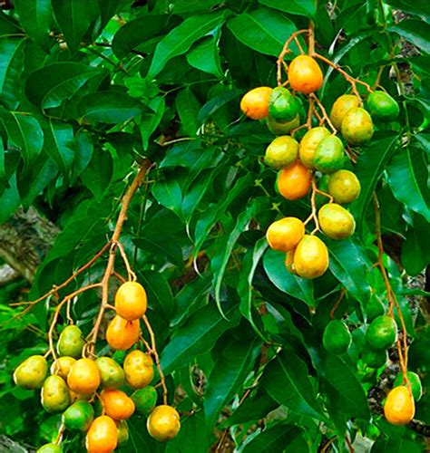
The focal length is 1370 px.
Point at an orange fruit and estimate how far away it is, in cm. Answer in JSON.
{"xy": [131, 301], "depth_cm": 149.0}
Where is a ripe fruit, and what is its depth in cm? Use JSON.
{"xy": [310, 257], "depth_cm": 141.4}
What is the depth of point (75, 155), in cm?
176.3
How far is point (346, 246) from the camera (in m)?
1.57
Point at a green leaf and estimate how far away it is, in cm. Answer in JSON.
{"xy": [228, 377], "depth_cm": 163.4}
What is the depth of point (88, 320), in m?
1.90
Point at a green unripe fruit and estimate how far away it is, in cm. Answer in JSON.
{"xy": [54, 394], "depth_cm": 148.5}
